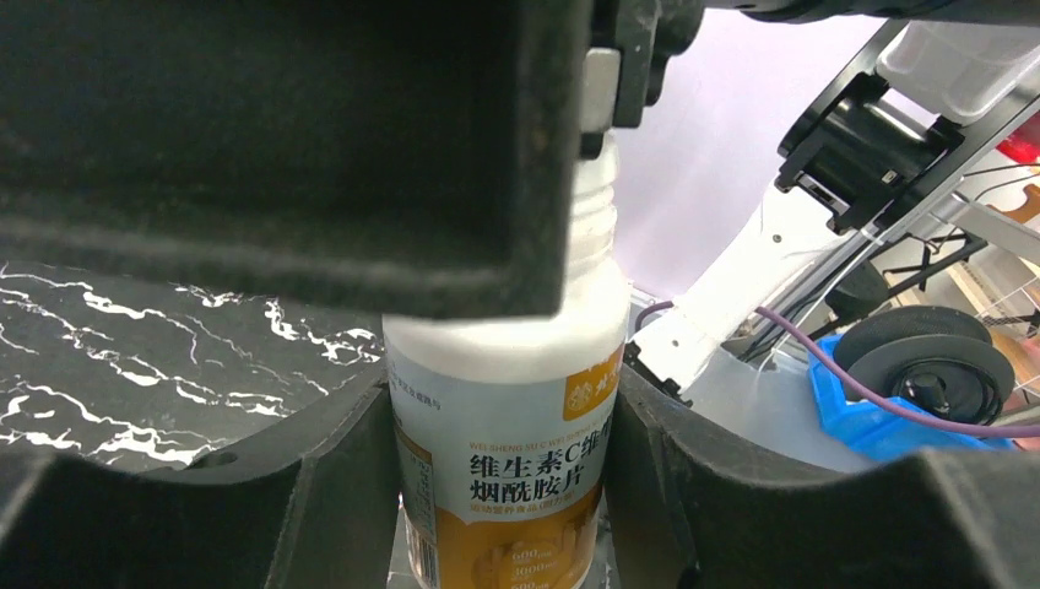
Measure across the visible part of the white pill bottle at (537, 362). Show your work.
True size ≈ 4.4 cm
Edge pixels: (388, 362), (619, 362)
Apparent size = 619 − 388 = 231 px
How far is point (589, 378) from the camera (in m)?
0.095
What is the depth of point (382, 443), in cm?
11.1
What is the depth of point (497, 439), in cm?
9.7
